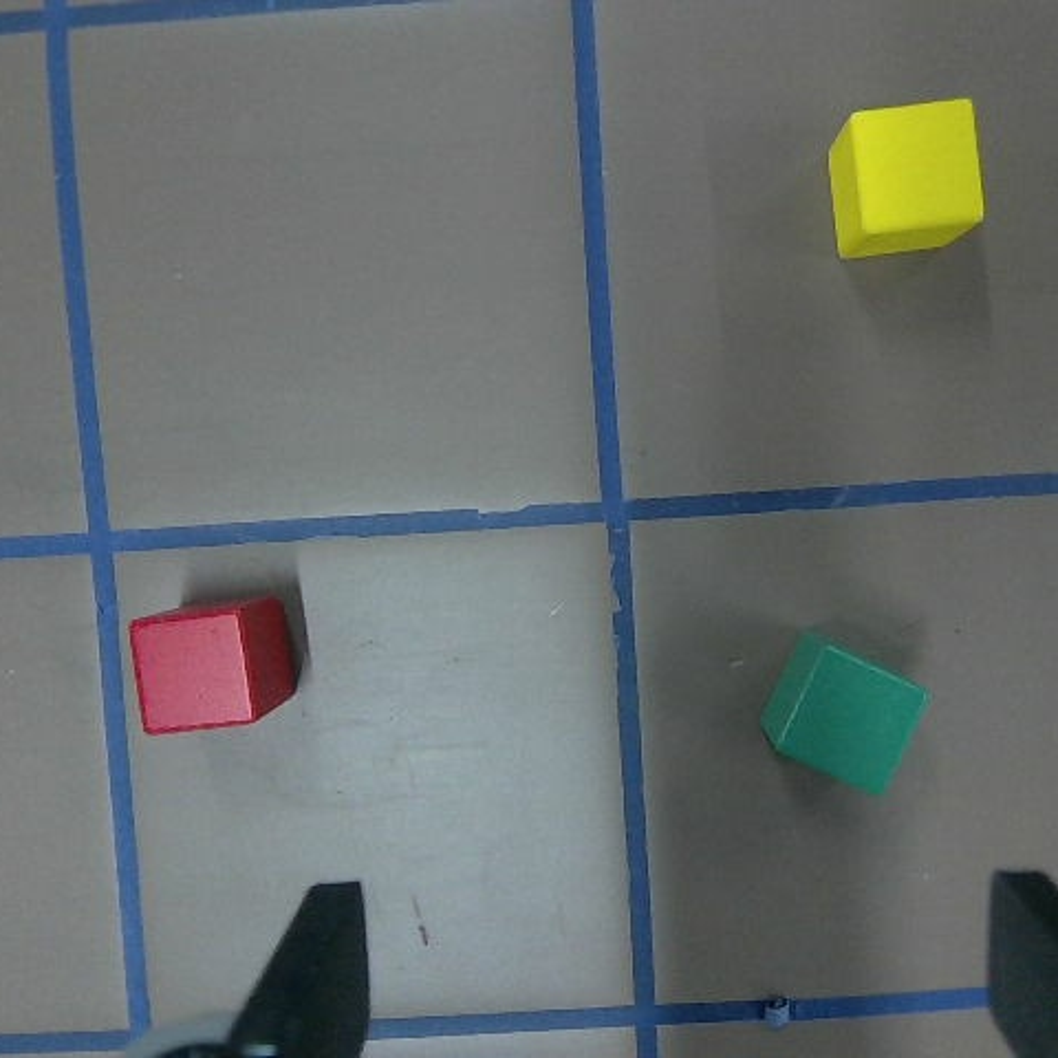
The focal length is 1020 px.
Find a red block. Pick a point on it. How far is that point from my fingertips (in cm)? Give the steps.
Where the fingertips would meet: pixel (669, 899), depth ≈ 16.0 cm
Red block: pixel (214, 666), depth ≈ 42.9 cm
Forward = object depth − fingertip depth = 42.9 − 16.0 = 26.9 cm
Right of the fingertips ≈ -17.0 cm
Down from the fingertips ≈ -0.1 cm
Straight-line distance = √(forward² + right² + down²) = √(26.9² + (-17.0)² + (-0.1)²) = 31.8 cm
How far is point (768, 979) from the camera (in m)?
0.484
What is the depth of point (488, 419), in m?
0.472
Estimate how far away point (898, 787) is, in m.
0.478
